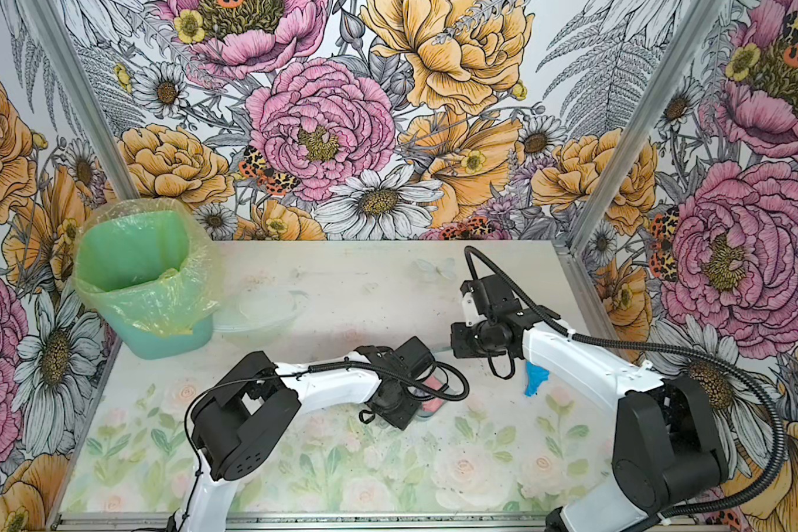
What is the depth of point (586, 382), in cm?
55.0
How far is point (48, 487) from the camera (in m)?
0.835
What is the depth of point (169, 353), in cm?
100.5
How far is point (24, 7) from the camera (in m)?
0.770
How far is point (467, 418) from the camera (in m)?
0.920
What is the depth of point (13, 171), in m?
0.743
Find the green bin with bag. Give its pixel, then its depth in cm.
(152, 267), 100.0 cm
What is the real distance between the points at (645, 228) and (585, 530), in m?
0.693
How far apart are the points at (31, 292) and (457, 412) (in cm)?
84.1
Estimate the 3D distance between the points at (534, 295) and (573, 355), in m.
0.103
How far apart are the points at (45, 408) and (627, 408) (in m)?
0.934
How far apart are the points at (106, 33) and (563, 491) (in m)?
1.220
